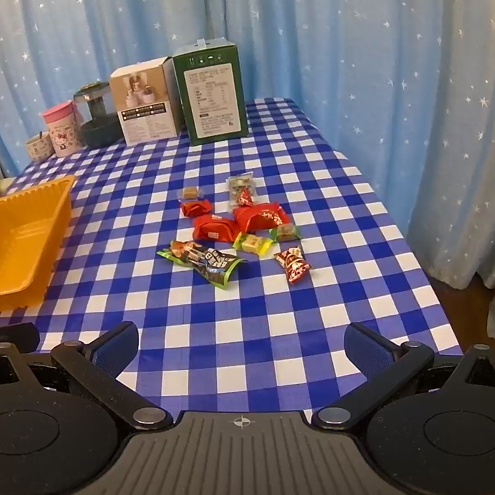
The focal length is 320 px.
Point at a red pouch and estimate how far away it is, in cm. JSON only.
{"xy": [210, 226], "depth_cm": 41.4}
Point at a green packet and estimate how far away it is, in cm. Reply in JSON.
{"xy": [212, 264], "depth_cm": 37.6}
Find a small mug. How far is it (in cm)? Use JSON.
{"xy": [39, 148], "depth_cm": 73.2}
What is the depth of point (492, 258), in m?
1.035
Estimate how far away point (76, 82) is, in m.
0.905
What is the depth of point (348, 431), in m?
0.053
